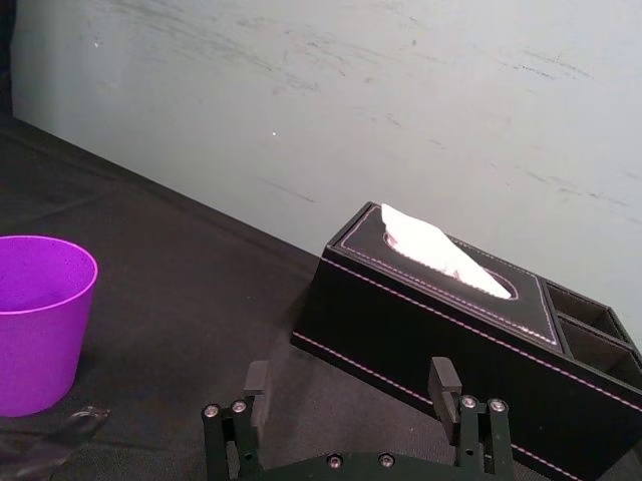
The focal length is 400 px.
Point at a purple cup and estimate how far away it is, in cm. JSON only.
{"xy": [47, 275], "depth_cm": 22.6}
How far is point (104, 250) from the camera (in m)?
0.348
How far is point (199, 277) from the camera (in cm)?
35.7
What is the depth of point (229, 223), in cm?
45.2
